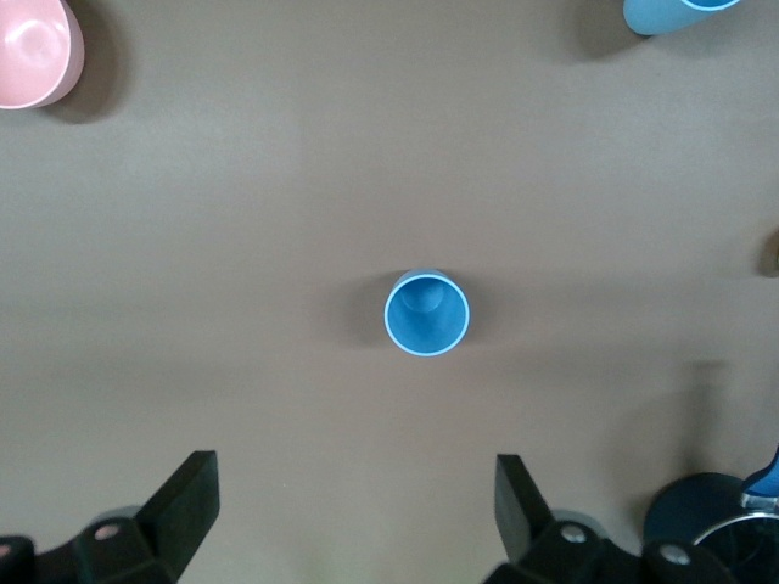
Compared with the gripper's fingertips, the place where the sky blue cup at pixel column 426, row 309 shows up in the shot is higher.
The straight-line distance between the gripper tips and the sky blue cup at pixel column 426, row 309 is 15.1 in.
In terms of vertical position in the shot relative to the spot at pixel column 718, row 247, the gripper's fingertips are further down.
